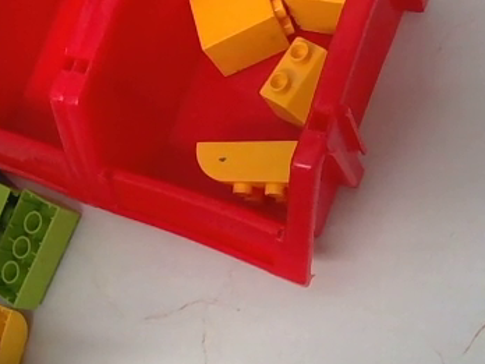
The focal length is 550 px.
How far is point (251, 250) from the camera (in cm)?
24.1
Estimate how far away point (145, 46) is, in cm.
26.4
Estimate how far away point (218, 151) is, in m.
0.258
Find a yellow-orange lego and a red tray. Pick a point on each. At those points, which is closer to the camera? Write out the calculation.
Yellow-orange lego: at (244, 24), depth ≈ 26.1 cm
Red tray: at (32, 36), depth ≈ 35.3 cm
Compare the depths: 26.1 < 35.3
Closer to the camera: yellow-orange lego
